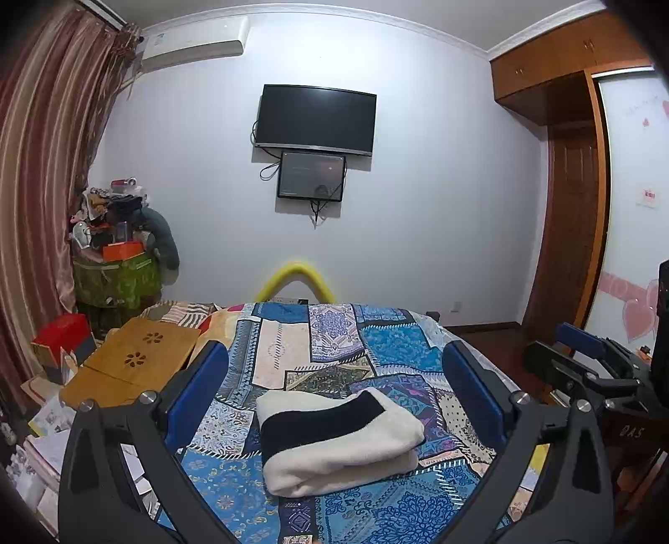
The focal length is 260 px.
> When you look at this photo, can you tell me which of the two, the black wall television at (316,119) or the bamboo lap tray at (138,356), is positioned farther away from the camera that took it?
the black wall television
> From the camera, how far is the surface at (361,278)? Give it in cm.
178.8 centimeters
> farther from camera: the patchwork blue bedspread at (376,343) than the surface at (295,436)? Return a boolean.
true
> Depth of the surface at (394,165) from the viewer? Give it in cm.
160.8 centimeters
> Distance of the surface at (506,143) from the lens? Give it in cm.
165.0 centimeters
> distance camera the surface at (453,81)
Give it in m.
1.466 meters
